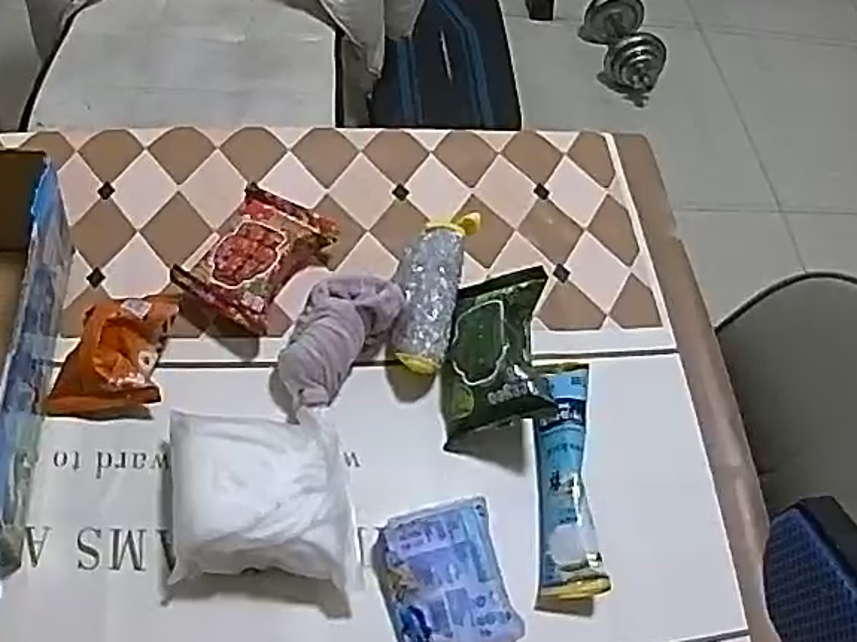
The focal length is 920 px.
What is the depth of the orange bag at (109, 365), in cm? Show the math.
True size ≈ 8.0 cm
Opposite edges: (100, 418), (122, 299)
Size in pixels = √((122 − 100)² + (418 − 299)²) = 121 px
Distance from the camera = focal length × true size / size in pixels = 920 × 8.0 / 121 = 60.8 cm
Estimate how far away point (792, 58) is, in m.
2.100
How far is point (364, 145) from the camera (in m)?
0.763
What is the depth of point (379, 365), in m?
0.634
